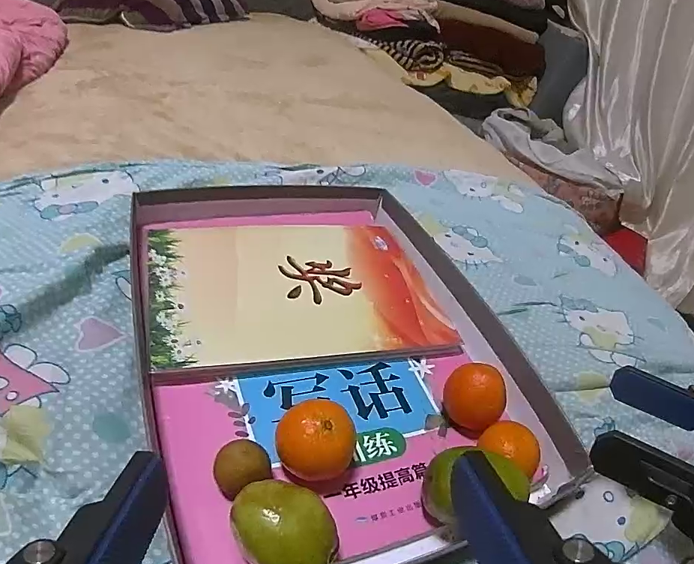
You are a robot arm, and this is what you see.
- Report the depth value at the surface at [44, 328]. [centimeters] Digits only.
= 23.4
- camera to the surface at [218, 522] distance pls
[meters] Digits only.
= 0.185
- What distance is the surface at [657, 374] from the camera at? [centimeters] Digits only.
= 35.1
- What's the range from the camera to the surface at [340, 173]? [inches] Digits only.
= 18.5
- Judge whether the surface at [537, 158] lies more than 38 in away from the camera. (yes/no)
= Yes.
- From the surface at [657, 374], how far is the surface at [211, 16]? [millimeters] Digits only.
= 1470
